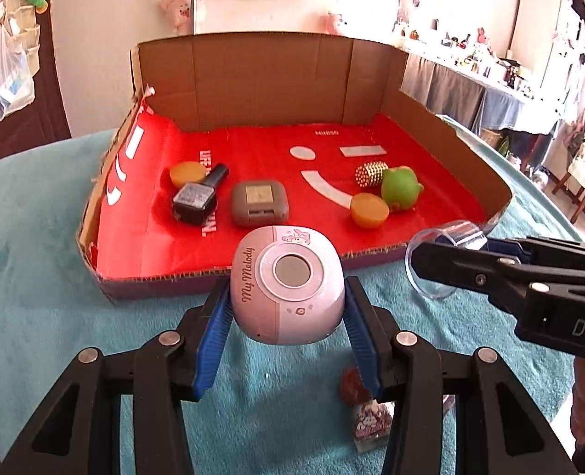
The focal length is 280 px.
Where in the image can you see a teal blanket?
(36,285)

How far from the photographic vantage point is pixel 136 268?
0.600 ft

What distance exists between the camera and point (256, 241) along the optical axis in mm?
114

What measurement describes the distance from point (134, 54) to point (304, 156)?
9.66 inches

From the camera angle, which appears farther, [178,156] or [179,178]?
[178,156]

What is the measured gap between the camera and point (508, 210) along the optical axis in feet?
1.018

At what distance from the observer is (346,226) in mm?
257

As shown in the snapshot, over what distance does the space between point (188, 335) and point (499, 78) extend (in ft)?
7.030

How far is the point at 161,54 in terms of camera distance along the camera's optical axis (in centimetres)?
26.5

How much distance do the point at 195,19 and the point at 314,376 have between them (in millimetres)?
1270

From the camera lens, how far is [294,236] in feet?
0.378

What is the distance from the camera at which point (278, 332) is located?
0.322 feet

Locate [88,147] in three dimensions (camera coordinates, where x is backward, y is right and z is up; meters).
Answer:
(-0.325, -0.304, 0.127)

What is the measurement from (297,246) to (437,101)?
147.7 centimetres

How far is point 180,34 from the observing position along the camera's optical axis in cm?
89.7

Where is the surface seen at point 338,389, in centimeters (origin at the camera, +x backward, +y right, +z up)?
(-16.0, 2.9, -9.7)

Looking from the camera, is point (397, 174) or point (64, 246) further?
point (397, 174)

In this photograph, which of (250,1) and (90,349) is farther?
(250,1)
